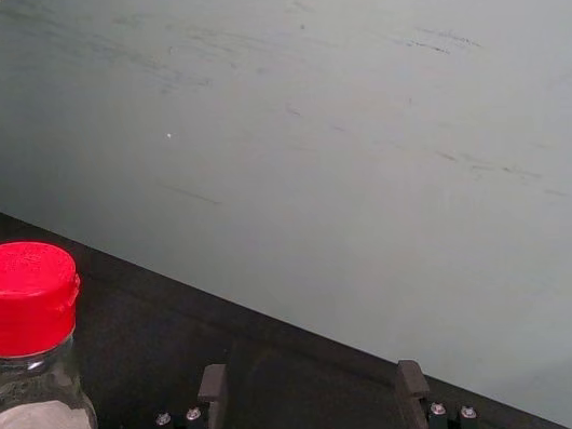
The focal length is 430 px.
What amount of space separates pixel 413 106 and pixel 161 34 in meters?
0.388

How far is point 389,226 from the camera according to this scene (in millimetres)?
661

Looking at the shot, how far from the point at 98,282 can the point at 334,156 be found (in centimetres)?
38.1

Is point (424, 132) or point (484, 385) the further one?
point (484, 385)

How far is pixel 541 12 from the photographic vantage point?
513 millimetres

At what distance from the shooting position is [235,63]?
2.060 feet

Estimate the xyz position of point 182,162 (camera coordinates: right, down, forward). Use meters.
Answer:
(-0.172, -0.087, 0.711)

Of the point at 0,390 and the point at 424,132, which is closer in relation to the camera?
the point at 0,390

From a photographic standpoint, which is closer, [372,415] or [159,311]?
[372,415]

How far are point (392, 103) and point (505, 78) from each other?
14.4 centimetres

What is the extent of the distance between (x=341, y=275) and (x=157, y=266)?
13.87 inches

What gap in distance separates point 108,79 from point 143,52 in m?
0.081

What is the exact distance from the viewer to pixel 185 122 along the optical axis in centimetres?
68.3

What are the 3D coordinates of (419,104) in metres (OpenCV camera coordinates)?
(0.183, -0.151, 0.586)

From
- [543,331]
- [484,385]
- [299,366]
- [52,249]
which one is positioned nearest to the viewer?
[52,249]

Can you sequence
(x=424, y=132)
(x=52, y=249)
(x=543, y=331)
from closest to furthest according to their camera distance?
(x=52, y=249)
(x=424, y=132)
(x=543, y=331)

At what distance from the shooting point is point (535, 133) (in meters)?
0.563

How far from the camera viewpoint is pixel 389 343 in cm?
74.3

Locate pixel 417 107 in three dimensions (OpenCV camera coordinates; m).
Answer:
(0.180, -0.147, 0.588)

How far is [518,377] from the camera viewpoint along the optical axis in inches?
27.71

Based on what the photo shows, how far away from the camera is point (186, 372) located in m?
0.329

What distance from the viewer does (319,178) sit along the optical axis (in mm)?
661

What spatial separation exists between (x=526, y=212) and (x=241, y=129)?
17.11 inches
